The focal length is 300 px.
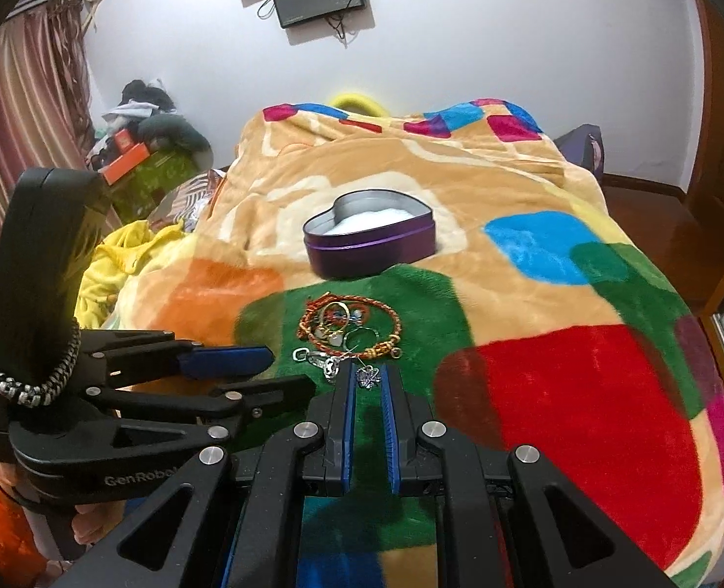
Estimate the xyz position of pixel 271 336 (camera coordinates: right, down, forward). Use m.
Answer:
(-0.061, 0.028, 0.197)

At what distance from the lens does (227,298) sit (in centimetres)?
21.4

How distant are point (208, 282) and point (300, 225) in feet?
0.373

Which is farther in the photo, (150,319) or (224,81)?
(224,81)

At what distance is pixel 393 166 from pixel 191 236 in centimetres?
24.3

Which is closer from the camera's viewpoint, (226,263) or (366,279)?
(366,279)

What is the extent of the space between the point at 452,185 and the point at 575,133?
127.9 centimetres

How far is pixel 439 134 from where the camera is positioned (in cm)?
64.7

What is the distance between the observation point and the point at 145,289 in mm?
209

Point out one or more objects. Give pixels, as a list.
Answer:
- bed [543,178]

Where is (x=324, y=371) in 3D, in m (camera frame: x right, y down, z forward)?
(-0.021, 0.044, 0.167)

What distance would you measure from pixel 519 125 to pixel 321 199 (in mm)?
538

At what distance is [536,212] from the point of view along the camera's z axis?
0.243 meters

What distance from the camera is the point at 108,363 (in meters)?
0.107

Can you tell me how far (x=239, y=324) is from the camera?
0.196 metres

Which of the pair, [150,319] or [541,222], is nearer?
[150,319]

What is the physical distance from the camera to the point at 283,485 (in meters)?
0.057

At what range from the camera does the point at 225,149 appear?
1.539 meters
